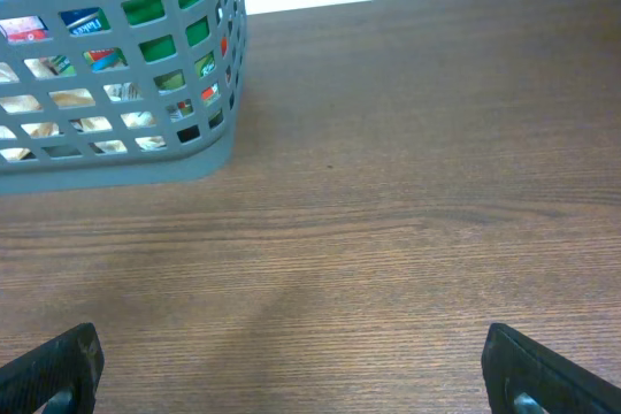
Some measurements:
<question>Along the gripper frame's vertical axis, how far is the basket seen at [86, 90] from where the gripper points (centimeters)? Count down as positive.</question>
<answer>-3.9</answer>
<question>What's the remaining forward stroke to the basket (centimeters)?</question>
<answer>17.8</answer>
<question>Tell me the sideways distance I'd have to cover to line up with the basket. In centimeters, please. Positive means right.</question>
<answer>-13.6</answer>
